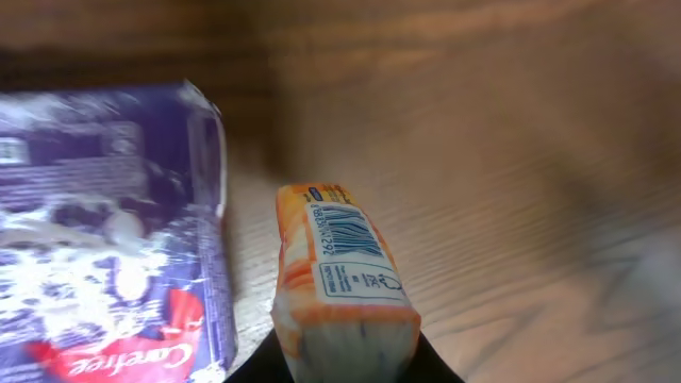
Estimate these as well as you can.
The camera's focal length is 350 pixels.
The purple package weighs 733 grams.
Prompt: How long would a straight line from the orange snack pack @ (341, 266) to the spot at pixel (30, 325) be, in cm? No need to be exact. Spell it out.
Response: Twelve centimetres.

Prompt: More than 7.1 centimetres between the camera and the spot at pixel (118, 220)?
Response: Yes.

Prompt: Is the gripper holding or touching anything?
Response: It appears to be holding the small orange and white wrapped item with a barcode.

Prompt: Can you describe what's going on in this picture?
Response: A wooden surface is seen from above, with a shiny purple package marked "Carefree" lying on the left. In the middle, a small orange and white wrapped item with a barcode label sits at the dark gripper at the bottom edge. The right side is blurry, with a greyish shape near the edge.

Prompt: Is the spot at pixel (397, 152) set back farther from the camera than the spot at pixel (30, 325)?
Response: Yes.

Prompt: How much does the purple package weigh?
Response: 733 grams

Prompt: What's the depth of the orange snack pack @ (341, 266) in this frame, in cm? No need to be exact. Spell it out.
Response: Eight centimetres.

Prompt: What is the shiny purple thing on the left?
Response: A purple Carefree package

